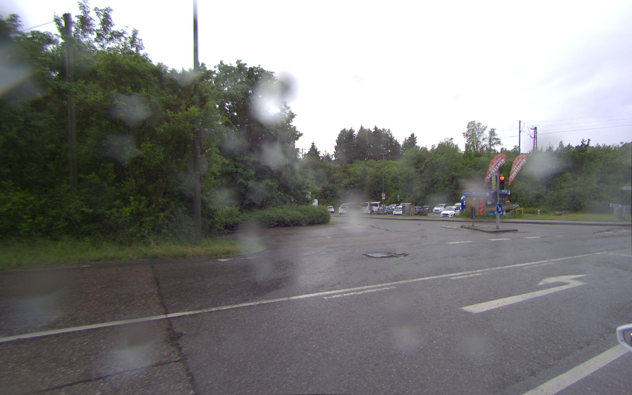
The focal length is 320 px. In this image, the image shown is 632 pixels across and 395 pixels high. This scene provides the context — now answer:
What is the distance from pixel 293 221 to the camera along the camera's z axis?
24.0 meters

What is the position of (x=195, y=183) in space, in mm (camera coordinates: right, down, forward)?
(-3568, -464, 9416)

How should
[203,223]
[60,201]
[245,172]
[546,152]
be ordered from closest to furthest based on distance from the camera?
[60,201]
[203,223]
[245,172]
[546,152]

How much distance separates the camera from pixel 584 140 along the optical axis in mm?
49999

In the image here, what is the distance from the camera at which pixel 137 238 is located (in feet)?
28.7

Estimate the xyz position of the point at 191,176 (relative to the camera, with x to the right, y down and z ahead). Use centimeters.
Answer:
(-374, -66, 956)

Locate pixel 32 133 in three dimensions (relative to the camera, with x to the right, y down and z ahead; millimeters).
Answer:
(-7001, -1563, 7927)

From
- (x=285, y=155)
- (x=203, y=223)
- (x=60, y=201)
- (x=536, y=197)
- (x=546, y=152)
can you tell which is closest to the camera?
(x=60, y=201)

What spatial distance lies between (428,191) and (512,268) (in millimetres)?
54668

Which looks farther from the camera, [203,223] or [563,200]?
[563,200]

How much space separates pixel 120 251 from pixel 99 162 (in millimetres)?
2393

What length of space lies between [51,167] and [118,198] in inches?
76.8

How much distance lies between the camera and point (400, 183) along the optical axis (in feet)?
222

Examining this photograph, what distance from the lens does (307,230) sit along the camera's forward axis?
57.2 feet

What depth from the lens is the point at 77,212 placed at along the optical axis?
29.1 feet

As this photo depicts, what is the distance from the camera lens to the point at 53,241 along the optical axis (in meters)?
7.78

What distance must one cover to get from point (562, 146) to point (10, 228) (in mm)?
71220

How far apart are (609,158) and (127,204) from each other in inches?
2403

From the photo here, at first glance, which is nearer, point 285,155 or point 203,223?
point 203,223

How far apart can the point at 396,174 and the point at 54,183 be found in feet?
204

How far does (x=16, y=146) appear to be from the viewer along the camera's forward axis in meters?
8.25

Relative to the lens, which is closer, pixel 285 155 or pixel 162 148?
pixel 162 148

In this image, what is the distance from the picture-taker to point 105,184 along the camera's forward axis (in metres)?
8.81
